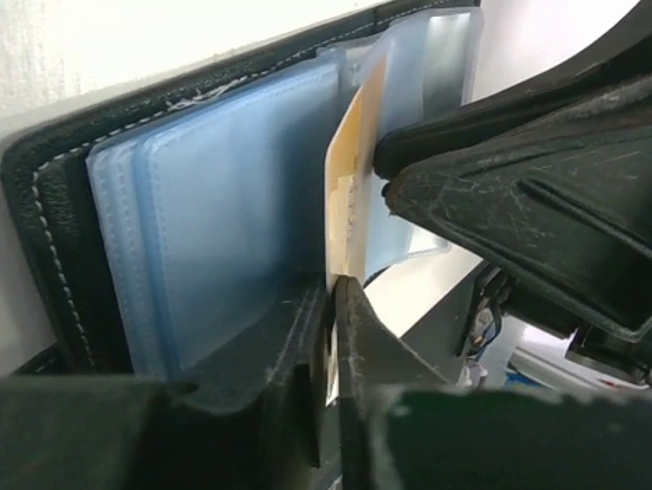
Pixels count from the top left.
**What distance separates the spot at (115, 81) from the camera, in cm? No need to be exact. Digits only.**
9

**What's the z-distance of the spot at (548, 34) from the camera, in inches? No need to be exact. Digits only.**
11

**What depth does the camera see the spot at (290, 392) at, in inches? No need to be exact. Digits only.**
3

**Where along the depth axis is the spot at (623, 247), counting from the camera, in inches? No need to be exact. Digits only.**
6

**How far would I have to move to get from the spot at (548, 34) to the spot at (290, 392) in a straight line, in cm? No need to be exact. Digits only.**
28

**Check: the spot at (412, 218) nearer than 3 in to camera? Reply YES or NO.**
NO

